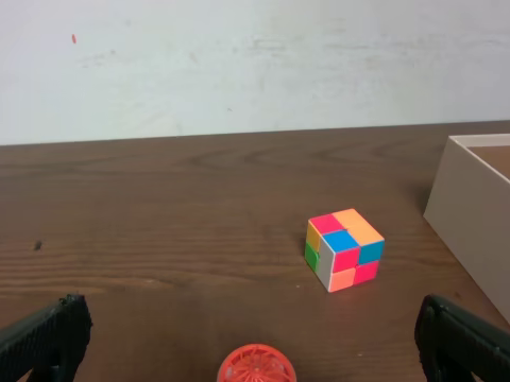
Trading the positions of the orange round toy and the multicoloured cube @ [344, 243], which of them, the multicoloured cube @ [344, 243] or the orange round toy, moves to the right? The orange round toy.
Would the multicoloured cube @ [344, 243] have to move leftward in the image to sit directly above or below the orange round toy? Yes.
